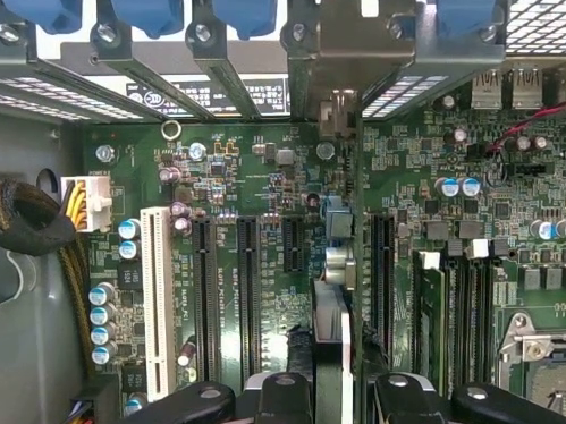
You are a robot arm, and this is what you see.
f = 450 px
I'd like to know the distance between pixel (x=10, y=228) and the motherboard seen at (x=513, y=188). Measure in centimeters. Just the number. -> 20.3
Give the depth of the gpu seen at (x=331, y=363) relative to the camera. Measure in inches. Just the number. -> 4.6
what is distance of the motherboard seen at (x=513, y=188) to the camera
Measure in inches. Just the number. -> 8.0
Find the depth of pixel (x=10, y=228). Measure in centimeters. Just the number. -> 14.6
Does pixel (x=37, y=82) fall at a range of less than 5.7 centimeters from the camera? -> no
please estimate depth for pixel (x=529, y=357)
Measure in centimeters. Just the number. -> 20.5
